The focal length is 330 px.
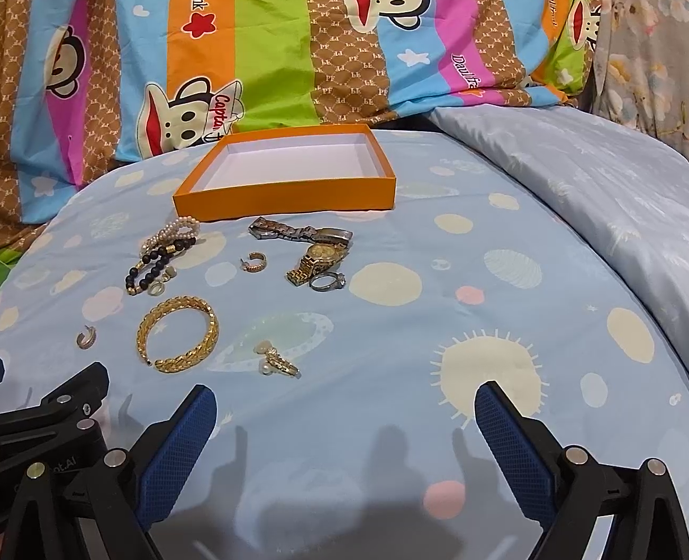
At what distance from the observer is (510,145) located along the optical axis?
15.06 inches

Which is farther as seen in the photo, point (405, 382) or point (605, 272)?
point (605, 272)

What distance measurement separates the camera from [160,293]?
0.219m

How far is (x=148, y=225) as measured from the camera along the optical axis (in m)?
0.298

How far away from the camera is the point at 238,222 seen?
28.8 centimetres

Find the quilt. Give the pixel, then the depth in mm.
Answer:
(281, 38), 495 mm

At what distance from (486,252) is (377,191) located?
10.9cm

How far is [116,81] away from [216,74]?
22.8cm

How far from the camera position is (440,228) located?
0.273 m

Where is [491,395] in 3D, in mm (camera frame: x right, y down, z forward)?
(50, 38, 97)

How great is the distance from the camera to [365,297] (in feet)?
0.690

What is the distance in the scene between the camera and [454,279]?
0.727ft

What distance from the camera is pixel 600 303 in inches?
7.87

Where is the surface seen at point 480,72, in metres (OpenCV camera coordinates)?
(0.294, -0.458, 0.568)

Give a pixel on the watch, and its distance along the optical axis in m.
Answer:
(316, 255), 0.228 m

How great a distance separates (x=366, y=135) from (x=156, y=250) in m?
0.318

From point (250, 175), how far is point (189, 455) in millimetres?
346

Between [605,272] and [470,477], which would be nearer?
[470,477]

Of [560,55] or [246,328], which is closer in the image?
[246,328]
